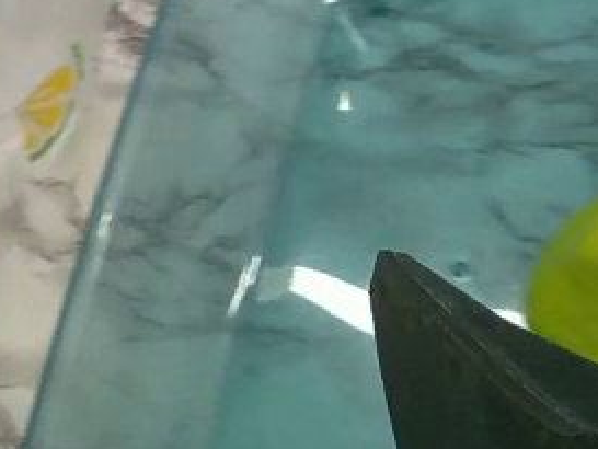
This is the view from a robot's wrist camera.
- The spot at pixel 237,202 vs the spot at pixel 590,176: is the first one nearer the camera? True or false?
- False.
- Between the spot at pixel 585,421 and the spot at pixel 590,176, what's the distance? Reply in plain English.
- The distance separating the spot at pixel 585,421 and the spot at pixel 590,176 is roughly 29.2 centimeters.
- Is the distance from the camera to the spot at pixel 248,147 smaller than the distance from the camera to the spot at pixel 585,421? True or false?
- False.
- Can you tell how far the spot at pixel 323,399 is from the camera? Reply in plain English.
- From where the picture was taken, the spot at pixel 323,399 is about 37.2 centimeters away.
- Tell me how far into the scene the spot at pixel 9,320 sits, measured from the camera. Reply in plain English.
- The depth of the spot at pixel 9,320 is 45.1 centimeters.
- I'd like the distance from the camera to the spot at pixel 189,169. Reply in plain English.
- The spot at pixel 189,169 is at a depth of 43.3 centimeters.
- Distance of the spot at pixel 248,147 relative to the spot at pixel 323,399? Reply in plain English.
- Taking depth into account, the spot at pixel 323,399 and the spot at pixel 248,147 are 12.7 centimeters apart.
